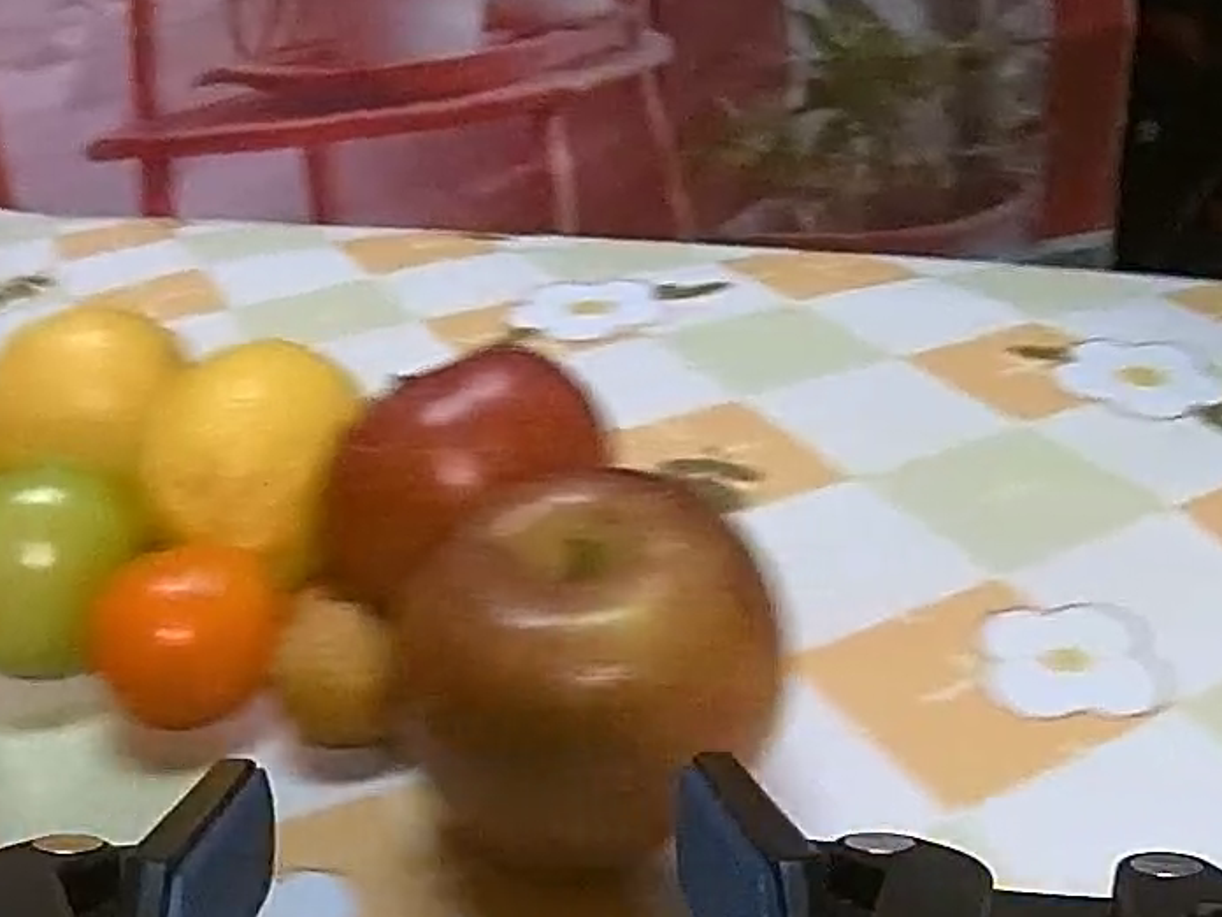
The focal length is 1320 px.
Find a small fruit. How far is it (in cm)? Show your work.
Pixel: (188, 624)
Edges: (102, 677), (276, 590)
Size in pixels = √((276 - 102)² + (677 - 590)²) = 195 px
Actual size ≈ 3.9 cm
Distance = focal length × actual size / size in pixels = 1320 × 3.9 / 195 = 26.4 cm
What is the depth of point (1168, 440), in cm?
31.0
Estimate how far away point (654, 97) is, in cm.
102.8
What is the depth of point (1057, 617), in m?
0.252
